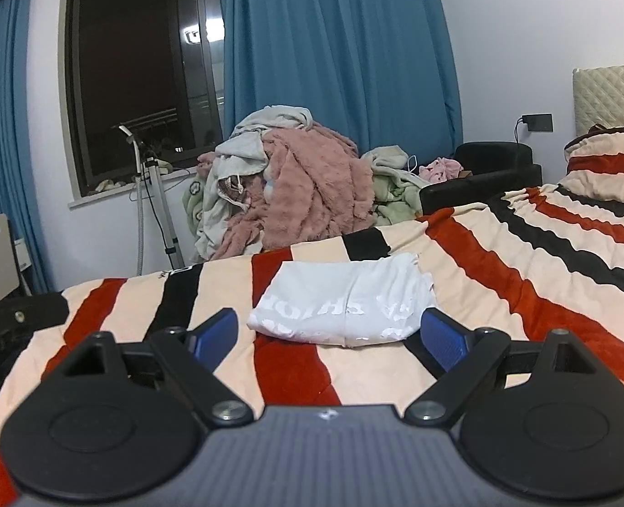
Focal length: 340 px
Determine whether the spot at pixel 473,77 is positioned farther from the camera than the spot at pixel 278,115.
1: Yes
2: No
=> 1: Yes
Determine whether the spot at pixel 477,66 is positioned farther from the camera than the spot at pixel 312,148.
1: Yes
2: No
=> 1: Yes
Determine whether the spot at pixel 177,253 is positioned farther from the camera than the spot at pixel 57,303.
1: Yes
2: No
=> 1: Yes
